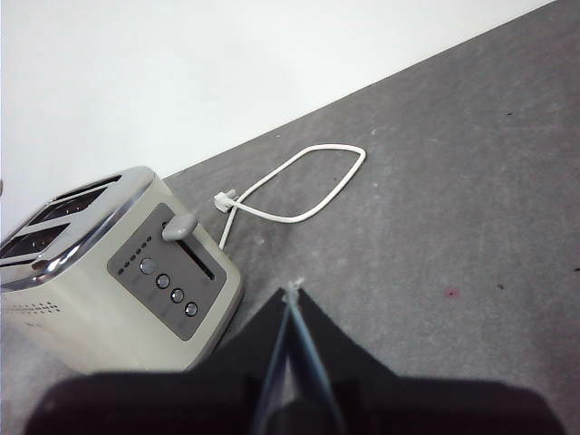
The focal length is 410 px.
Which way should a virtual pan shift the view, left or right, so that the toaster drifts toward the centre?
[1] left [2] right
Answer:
1
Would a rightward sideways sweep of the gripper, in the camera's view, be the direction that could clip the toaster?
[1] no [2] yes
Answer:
1
